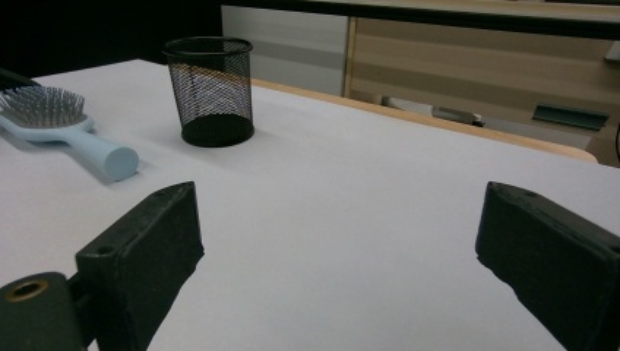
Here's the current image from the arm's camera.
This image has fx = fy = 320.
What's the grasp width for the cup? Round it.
3 inches

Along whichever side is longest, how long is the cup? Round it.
5 inches

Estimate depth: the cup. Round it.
12 inches

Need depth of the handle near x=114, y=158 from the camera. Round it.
11 inches

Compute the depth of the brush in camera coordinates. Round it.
13 inches

